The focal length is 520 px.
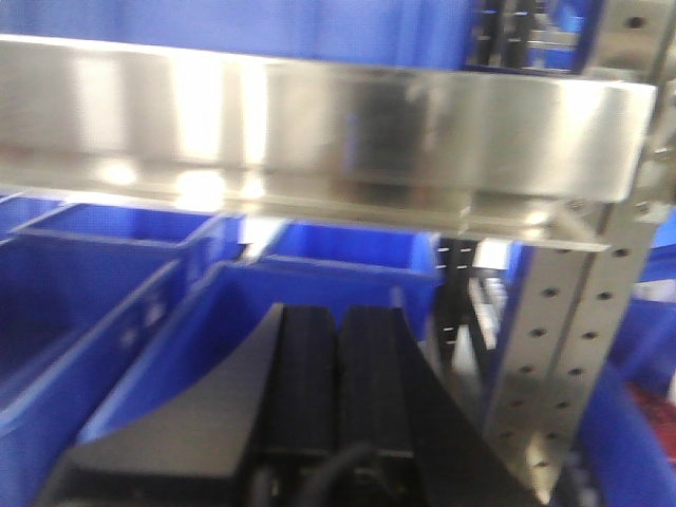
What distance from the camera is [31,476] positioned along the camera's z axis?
66.4 cm

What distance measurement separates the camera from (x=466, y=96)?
0.30m

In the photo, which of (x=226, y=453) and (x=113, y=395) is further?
(x=113, y=395)

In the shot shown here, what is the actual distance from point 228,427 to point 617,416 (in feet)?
2.40

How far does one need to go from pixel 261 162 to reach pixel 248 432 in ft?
0.89

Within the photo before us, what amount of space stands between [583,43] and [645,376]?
70.9 cm

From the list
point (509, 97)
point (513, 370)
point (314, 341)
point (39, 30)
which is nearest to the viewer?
point (314, 341)

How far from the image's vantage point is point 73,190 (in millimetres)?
330

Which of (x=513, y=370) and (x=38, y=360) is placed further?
(x=38, y=360)

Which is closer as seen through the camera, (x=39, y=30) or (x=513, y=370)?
(x=39, y=30)

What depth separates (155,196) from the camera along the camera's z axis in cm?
33.5

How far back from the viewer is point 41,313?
97.2cm

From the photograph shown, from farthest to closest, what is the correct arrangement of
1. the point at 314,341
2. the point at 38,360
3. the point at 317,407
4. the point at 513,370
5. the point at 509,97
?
the point at 38,360
the point at 513,370
the point at 509,97
the point at 314,341
the point at 317,407

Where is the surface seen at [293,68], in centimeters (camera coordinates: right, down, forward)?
(-1.9, -9.6, 30.9)

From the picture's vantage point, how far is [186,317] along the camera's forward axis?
780 millimetres

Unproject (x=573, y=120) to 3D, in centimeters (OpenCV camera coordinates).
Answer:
(14.4, -6.4, 30.7)

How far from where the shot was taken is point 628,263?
19.17 inches

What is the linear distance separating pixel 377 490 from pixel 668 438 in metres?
0.94

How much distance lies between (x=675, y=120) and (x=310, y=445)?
44.1 centimetres

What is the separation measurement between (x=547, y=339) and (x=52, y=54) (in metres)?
0.50

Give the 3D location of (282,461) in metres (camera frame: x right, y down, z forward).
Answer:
(-0.006, 0.033, 0.075)

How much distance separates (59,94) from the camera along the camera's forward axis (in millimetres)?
329

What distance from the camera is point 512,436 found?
1.964 feet
